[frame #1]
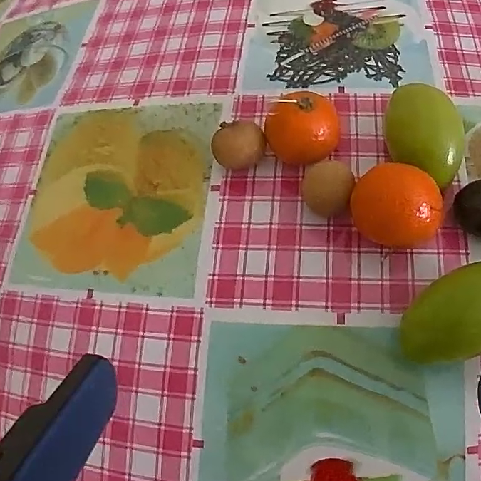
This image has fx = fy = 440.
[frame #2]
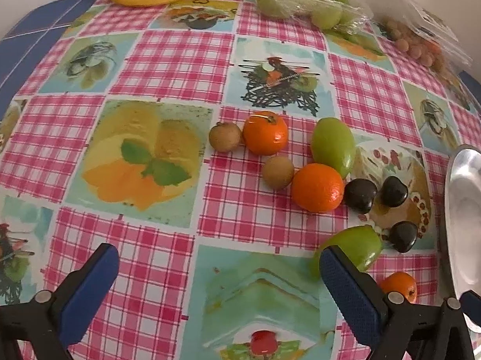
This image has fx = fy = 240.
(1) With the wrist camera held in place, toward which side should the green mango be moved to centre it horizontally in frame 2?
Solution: Left.
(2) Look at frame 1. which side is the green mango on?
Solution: Right.
